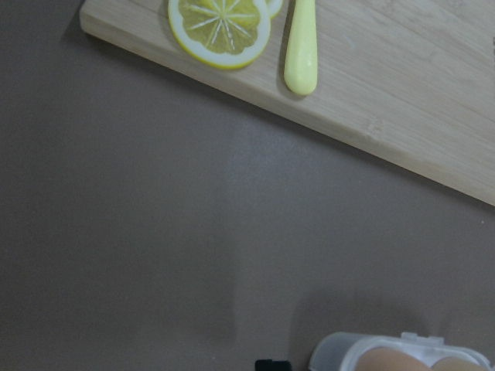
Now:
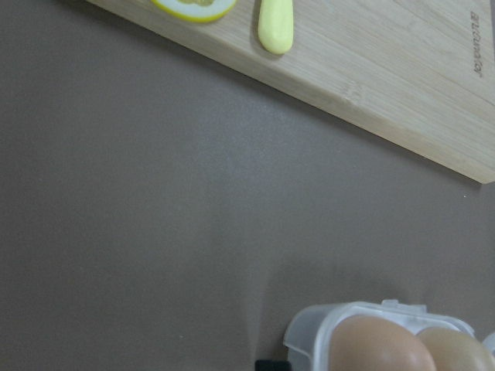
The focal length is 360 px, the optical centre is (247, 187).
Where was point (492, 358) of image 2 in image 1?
out of view
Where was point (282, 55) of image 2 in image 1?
[307, 95]
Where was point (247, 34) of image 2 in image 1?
[273, 77]
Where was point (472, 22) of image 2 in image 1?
[494, 48]
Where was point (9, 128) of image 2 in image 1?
[63, 173]
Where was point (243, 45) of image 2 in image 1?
[270, 88]
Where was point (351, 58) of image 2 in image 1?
[372, 93]
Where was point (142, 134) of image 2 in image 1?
[178, 173]
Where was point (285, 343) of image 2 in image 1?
[310, 368]
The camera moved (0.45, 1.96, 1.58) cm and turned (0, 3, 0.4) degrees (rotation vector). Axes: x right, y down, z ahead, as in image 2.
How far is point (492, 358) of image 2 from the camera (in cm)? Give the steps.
Same point in image 1: out of view, so can't triangulate
Estimated depth: about 15.4 cm
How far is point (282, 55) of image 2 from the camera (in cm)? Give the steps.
Same point in image 1: (307, 95)
Lens distortion: small
With the camera's turn undone = (307, 95) rotated by (0, -3, -0.4) degrees = (287, 95)
Disparity in y = 95 - 55 = 40 px
Pixels from centre = 95 - 187 = -92 px
Depth = (focal length * move down - pixels from centre * move ahead) / disparity = (360 * 1.96 - (-92) * 1.58) / 40 = (705.6 - (-145.36)) / 40 = 850.96 / 40 = 21.3 cm
